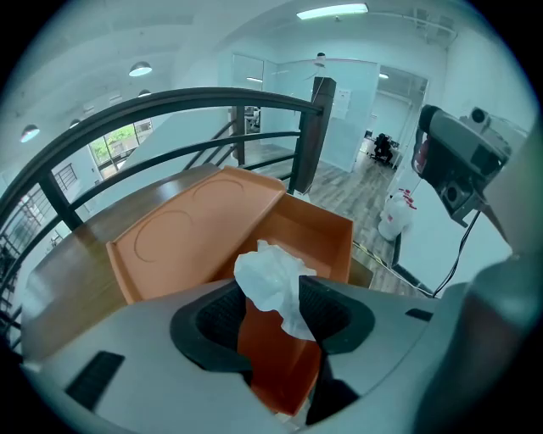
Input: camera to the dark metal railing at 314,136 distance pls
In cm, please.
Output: 107.7 cm from the camera.
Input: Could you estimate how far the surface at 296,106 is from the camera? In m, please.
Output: Approximately 0.665 m.
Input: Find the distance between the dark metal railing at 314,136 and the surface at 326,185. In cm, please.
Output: About 129.7 cm, straight-line.
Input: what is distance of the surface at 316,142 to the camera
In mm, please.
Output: The camera is 1120 mm from the surface at 316,142.
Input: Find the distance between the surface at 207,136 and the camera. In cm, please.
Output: 166.3 cm from the camera.
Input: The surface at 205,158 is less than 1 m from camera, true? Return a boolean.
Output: False
